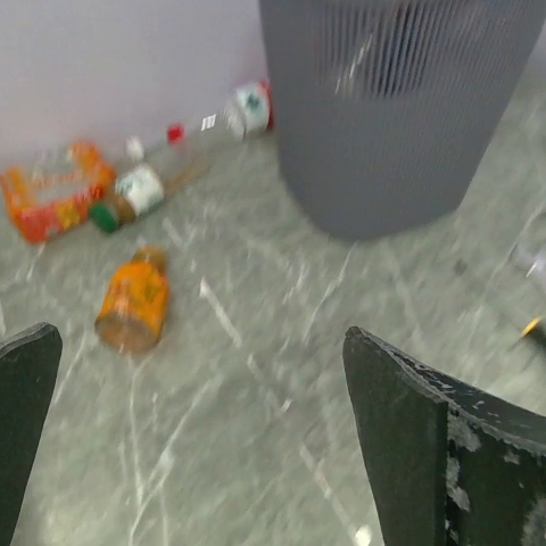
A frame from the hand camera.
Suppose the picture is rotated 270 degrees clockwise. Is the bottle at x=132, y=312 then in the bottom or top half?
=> Bottom.
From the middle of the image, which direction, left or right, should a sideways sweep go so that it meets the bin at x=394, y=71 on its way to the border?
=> Right.
